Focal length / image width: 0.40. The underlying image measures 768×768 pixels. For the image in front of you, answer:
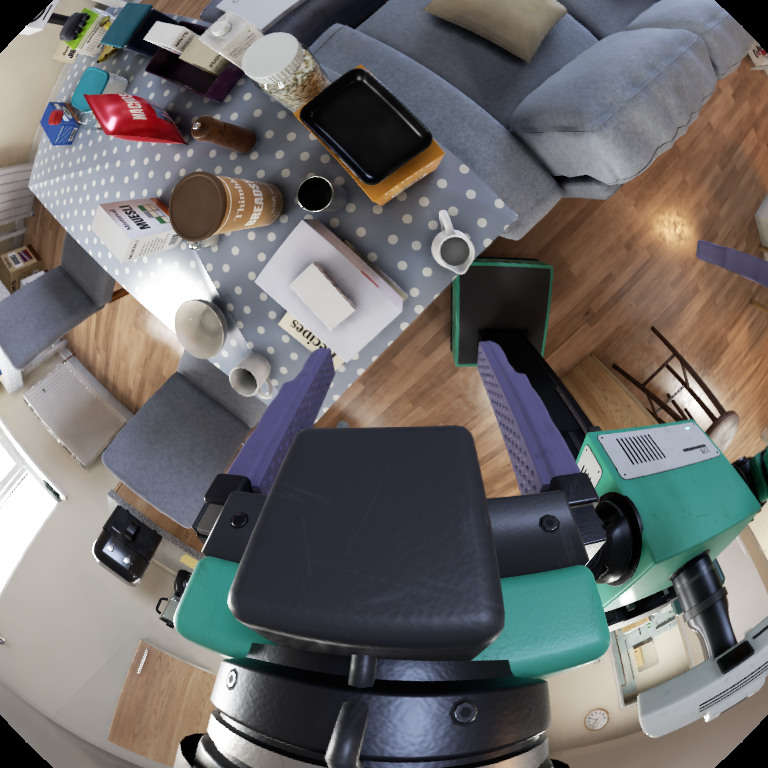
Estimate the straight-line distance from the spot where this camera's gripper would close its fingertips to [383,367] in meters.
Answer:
1.384

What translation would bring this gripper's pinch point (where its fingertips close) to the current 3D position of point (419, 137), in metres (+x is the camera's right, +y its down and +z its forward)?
(0.038, -0.331, 0.161)

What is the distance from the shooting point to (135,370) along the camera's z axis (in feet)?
5.579

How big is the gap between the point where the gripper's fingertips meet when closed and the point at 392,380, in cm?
141.8

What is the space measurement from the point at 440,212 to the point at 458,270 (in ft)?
0.347

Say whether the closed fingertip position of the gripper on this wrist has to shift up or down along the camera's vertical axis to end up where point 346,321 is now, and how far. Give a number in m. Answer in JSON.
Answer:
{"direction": "up", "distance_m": 0.099}

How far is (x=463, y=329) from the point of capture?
1160 millimetres

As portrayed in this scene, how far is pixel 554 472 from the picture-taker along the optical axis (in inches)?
2.95

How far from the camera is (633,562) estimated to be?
0.205 m

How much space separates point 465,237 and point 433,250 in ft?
0.246

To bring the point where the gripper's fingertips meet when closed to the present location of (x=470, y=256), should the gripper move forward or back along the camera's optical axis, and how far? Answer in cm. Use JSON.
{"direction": "forward", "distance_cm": 30.8}

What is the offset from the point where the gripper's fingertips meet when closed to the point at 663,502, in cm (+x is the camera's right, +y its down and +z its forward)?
(30.7, 14.9, 5.7)

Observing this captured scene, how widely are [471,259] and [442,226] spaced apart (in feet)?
0.309

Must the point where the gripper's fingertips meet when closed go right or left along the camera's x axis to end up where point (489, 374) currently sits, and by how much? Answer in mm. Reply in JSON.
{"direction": "right", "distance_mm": 37}

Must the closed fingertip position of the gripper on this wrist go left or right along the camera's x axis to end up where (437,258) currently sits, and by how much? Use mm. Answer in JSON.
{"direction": "right", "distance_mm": 84}

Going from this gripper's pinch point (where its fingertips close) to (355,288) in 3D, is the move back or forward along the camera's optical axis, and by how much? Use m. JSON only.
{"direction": "forward", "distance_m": 0.344}

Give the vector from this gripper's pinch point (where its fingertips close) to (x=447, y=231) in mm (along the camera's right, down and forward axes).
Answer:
(94, -238, 288)

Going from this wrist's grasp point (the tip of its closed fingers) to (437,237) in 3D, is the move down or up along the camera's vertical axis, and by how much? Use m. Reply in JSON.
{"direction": "up", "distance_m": 0.247}

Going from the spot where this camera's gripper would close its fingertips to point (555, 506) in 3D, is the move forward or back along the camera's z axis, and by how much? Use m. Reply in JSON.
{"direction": "back", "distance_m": 0.112}

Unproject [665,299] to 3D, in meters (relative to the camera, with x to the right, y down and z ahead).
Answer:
(1.606, -0.482, 1.168)
